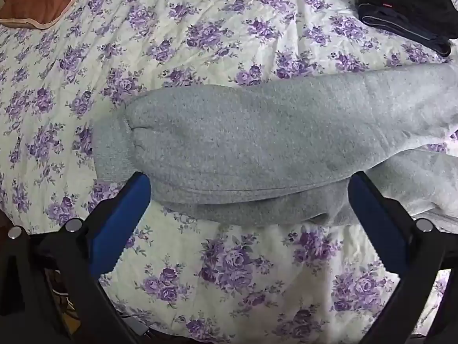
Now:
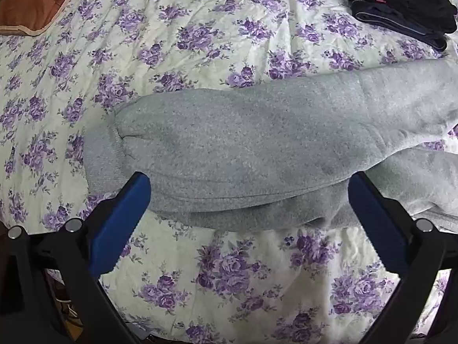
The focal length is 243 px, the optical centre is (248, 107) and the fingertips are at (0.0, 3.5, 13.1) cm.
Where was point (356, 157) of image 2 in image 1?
[360, 155]
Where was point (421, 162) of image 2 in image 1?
[424, 163]
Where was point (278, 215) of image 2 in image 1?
[283, 210]
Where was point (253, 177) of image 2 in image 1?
[260, 171]
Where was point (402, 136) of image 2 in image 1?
[405, 137]
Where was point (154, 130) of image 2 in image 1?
[164, 122]
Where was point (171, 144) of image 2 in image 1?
[181, 136]
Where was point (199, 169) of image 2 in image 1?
[208, 162]
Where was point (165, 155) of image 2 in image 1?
[175, 147]
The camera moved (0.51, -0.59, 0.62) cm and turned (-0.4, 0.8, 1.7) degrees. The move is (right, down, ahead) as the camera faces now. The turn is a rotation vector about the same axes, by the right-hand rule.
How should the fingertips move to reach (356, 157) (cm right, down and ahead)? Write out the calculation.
In image 1: (360, 155)
Lens distortion: too large to triangulate
Depth ≈ 23.3 cm
Right of the camera ≈ 11.3 cm
Down from the camera ≈ 5.2 cm
From the fingertips = (right, down, depth) − fingertips = (11.3, 5.2, 23.3) − (0.0, 3.5, 13.1) = (11.3, 1.7, 10.2) cm
Would closing now pinch that exact spot? no
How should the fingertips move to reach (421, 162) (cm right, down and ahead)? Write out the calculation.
In image 1: (424, 163)
Lens distortion: too large to triangulate
Depth ≈ 25.7 cm
Right of the camera ≈ 23.1 cm
Down from the camera ≈ 7.4 cm
From the fingertips = (right, down, depth) − fingertips = (23.1, 7.4, 25.7) − (0.0, 3.5, 13.1) = (23.1, 3.9, 12.6) cm
Would closing now pinch that exact spot? no
